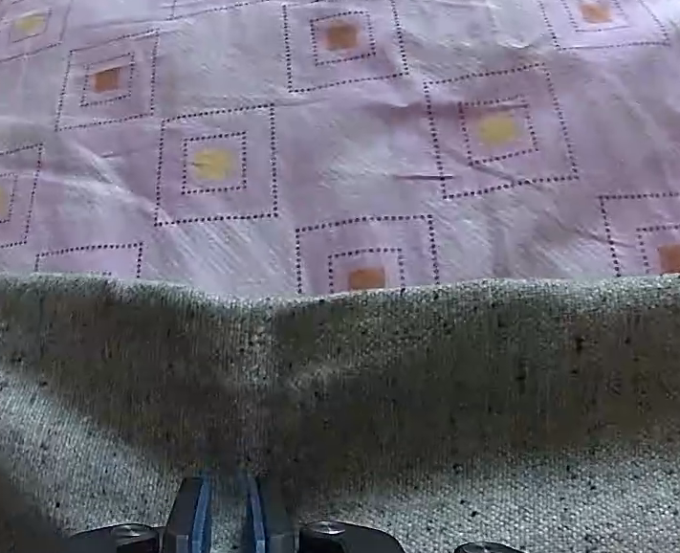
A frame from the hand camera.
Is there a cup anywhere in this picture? No, there isn't.
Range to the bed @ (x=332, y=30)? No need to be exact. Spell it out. twenty-two centimetres
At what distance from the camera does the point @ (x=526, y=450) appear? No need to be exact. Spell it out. thirteen centimetres
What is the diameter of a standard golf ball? About 43 mm
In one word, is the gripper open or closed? Open
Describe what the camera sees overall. A pinkish cloth printed with dotted squares and orange and yellow centres fills the far part of the view. In front of it is a coarse, speckled grey fabric. The tips of a gripper show at the bottom edge.
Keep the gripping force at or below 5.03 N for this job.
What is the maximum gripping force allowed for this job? 5.03 N
